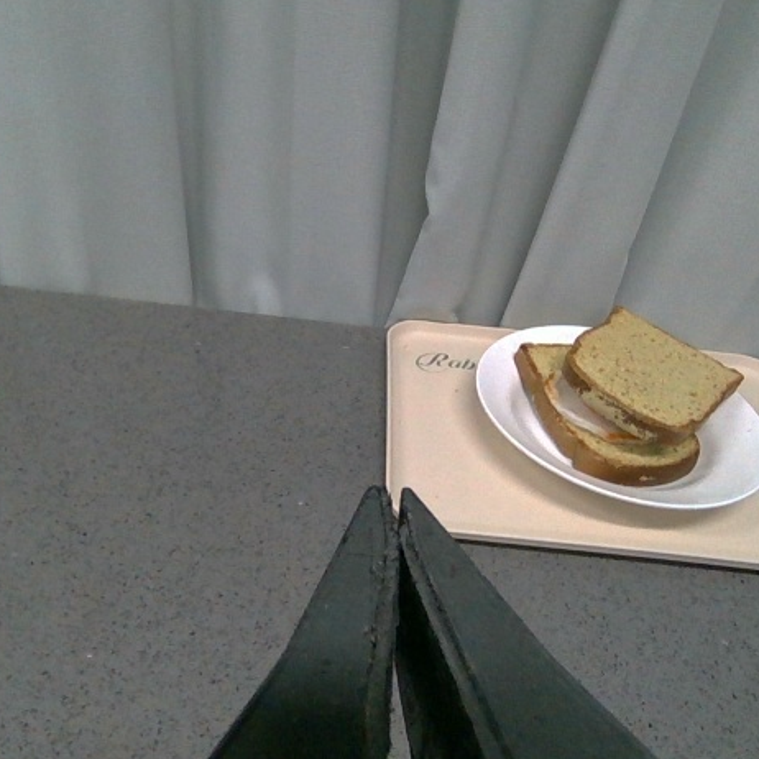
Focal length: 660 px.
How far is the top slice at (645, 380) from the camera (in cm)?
46.0
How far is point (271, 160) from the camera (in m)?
0.564
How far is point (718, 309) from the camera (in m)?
0.604
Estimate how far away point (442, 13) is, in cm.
49.4
